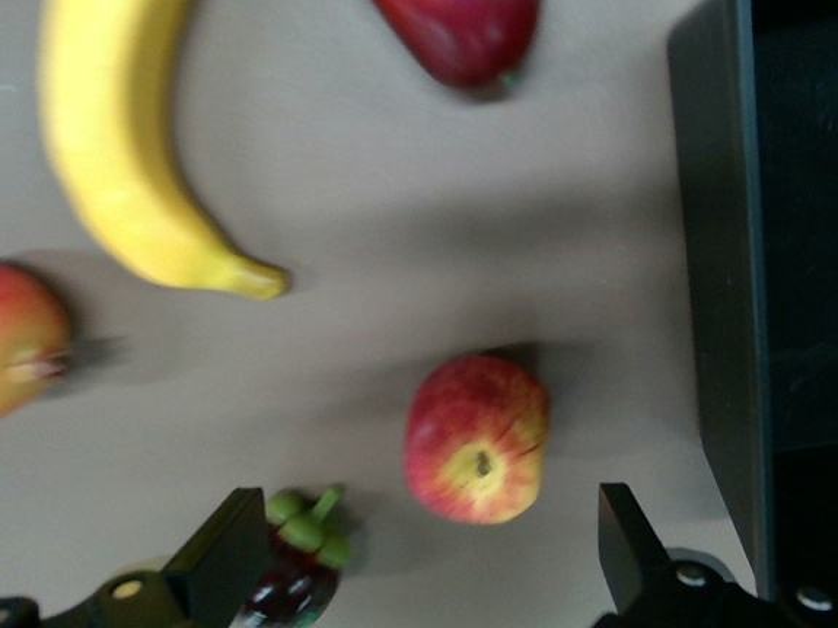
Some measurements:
Please work out how wide the red apple near [481, 410] is.
approx. 0.060m
What distance is there between the red apple near [481, 410] and the lookalike red fruit near [34, 315]?
approx. 0.213m
